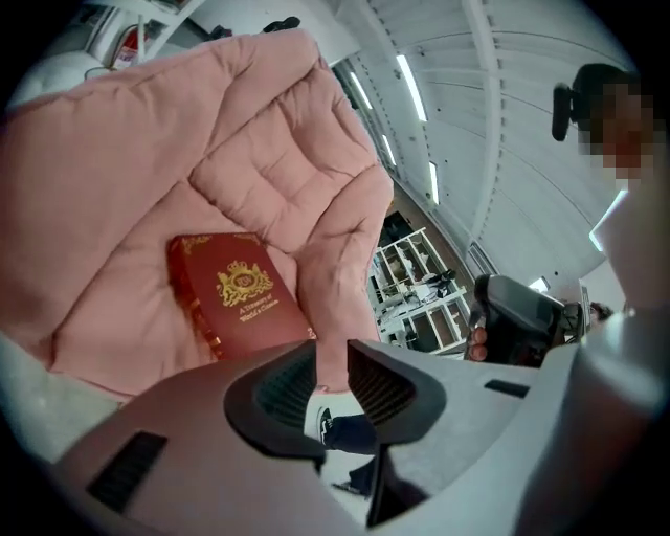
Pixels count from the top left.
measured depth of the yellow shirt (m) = no yellow shirt in view
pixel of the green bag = not in the image
can see the book = yes
